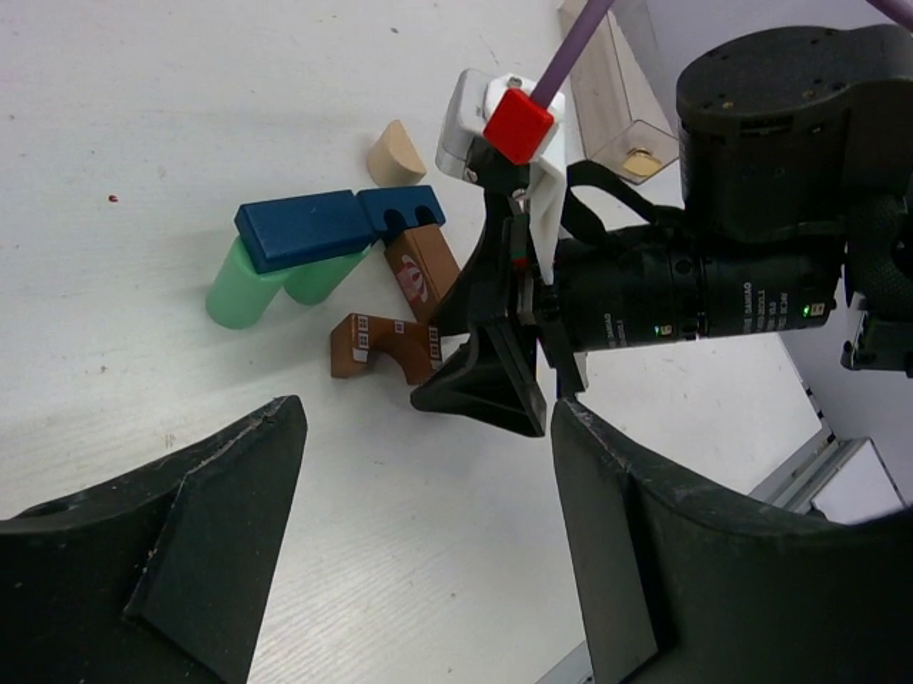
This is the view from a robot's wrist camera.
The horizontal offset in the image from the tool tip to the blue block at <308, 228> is 60 mm left.
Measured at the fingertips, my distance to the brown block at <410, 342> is 187 mm.
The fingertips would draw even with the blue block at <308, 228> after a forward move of 127 mm.
